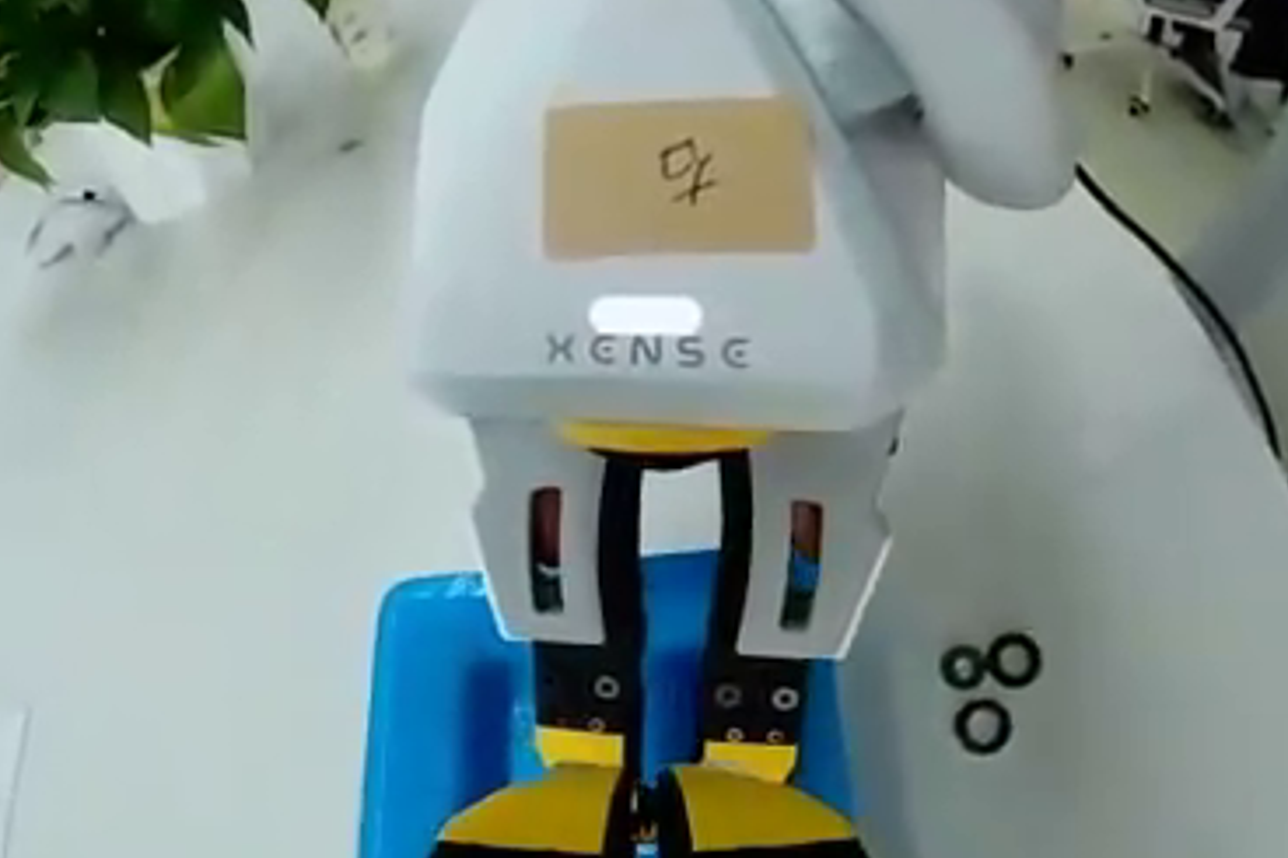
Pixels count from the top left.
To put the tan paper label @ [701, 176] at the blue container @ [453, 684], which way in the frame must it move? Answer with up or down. down
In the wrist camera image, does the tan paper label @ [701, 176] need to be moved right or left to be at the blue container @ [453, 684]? left
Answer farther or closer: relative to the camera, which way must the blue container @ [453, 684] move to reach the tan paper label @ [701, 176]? closer
